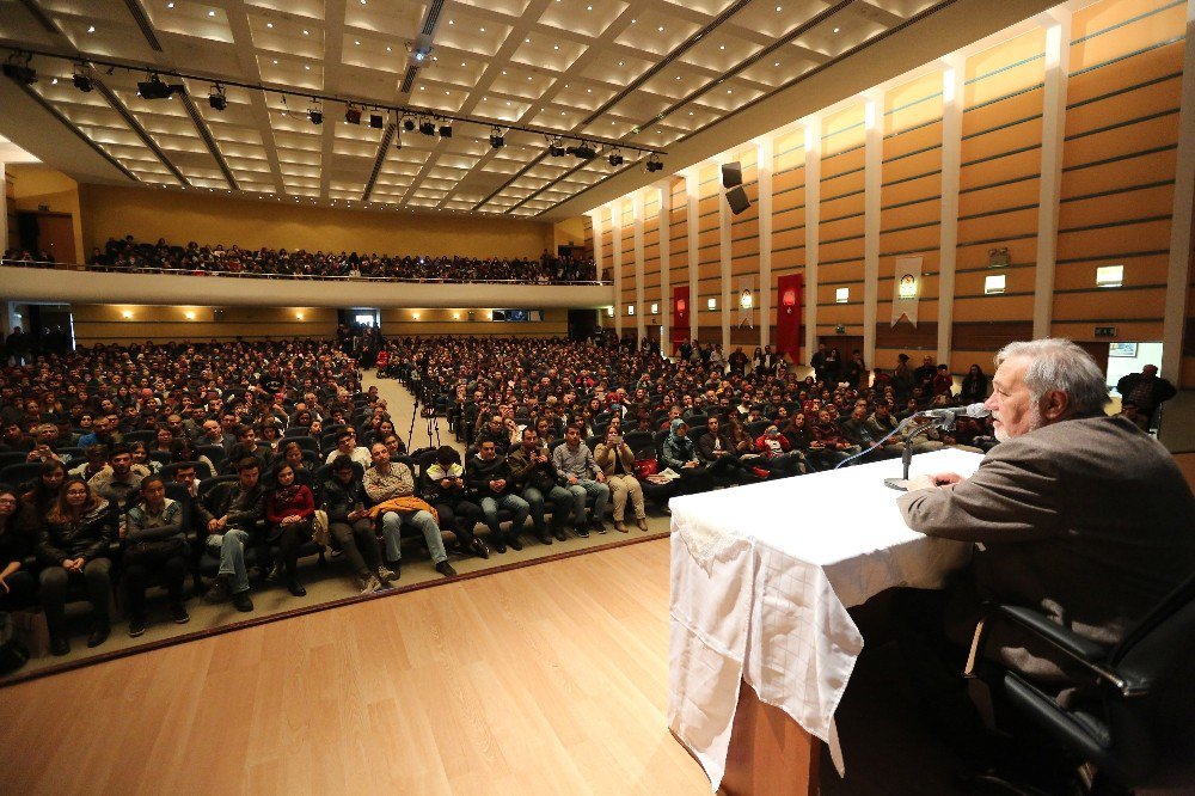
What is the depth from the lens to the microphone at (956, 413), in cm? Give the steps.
Edge pixels: (916, 415), (986, 406)
True span across the line of sight ≈ 25.2 cm
Span in the image = √((986 − 916)² + (415 − 406)²) = 71 px
Focal length ≈ 540 px
Depth = focal length × true span ÷ span in the image = 540 × 25.2 ÷ 71 = 191.7 cm
